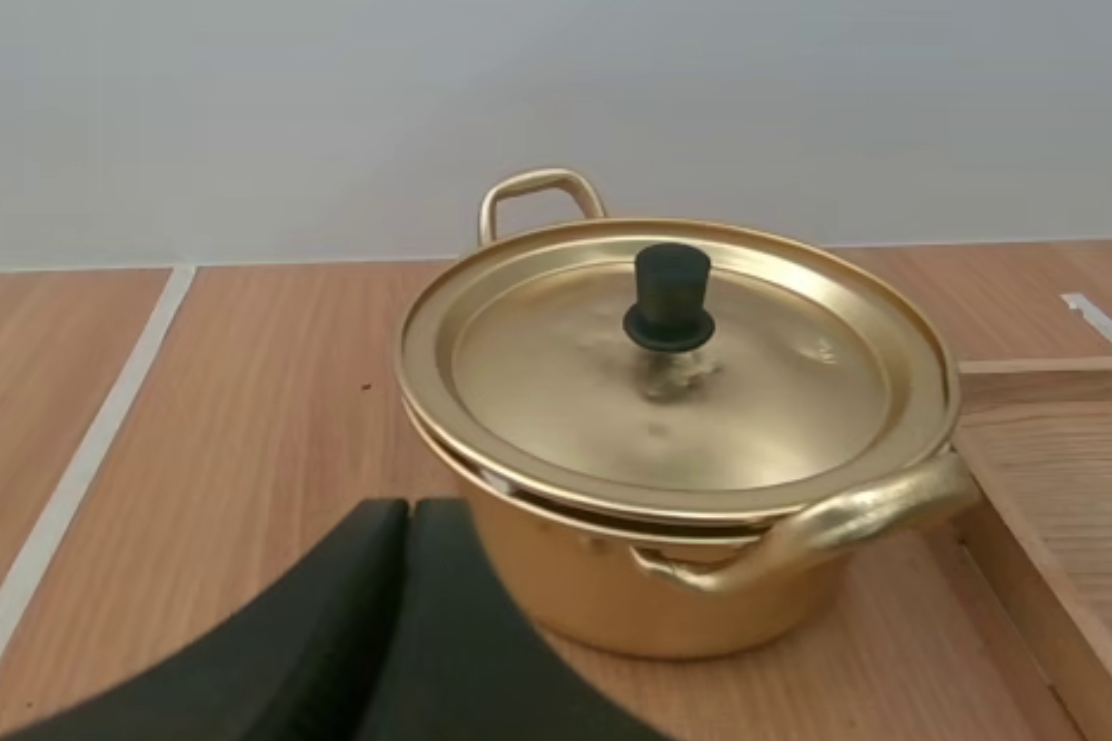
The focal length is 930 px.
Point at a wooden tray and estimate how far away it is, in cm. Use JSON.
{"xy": [1110, 542], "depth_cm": 29.9}
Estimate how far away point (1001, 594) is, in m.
0.29
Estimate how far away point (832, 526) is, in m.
0.20
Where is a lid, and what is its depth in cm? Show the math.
Pixel: (683, 371)
Endpoints: (407, 319), (951, 426)
Span in pixels = √((951 − 407)² + (426 − 319)²) = 554 px
True span ≈ 16.5 cm
Depth = focal length × true span ÷ span in pixels = 930 × 16.5 ÷ 554 = 27.7 cm
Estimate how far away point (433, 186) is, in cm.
48.0
